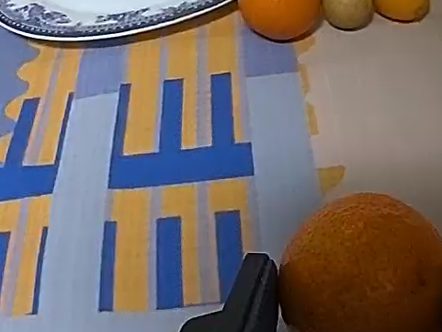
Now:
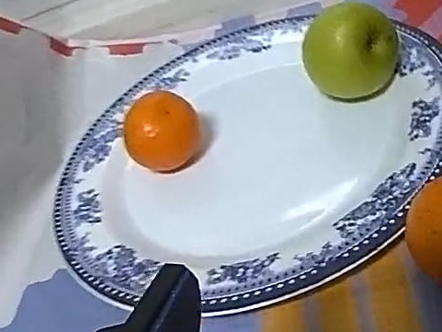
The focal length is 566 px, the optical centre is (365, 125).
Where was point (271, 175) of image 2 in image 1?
out of view
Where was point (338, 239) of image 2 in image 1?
[192, 0]
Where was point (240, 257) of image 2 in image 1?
[121, 10]
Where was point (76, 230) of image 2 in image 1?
out of view
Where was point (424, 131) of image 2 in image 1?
out of view
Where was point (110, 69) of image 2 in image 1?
out of view
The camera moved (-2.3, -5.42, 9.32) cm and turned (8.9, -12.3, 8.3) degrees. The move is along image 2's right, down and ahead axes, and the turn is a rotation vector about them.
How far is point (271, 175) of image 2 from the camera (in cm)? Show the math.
Match in image 1: out of view, so can't triangulate
Estimated depth ≈ 26.5 cm
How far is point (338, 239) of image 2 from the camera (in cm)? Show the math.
Match in image 1: (192, 0)
Lens distortion: too large to triangulate
Estimated depth ≈ 21.3 cm
